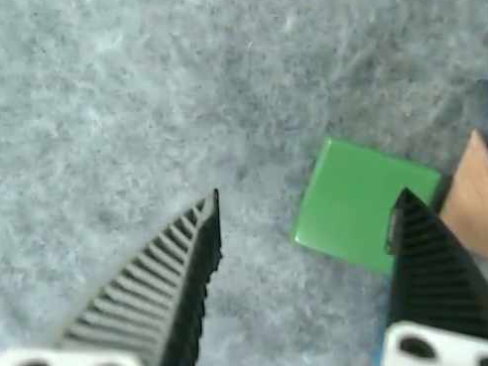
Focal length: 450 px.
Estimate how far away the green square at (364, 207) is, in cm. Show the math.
True size ≈ 3.2 cm
Edge pixels: (346, 260), (384, 154)
Apparent size = √((384 - 346)² + (260 - 154)²) = 113 px
Depth = focal length · true size / apparent size = 450 · 3.2 / 113 = 12.7 cm
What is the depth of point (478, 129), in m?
0.127
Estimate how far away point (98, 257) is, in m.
0.137
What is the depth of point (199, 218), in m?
0.108
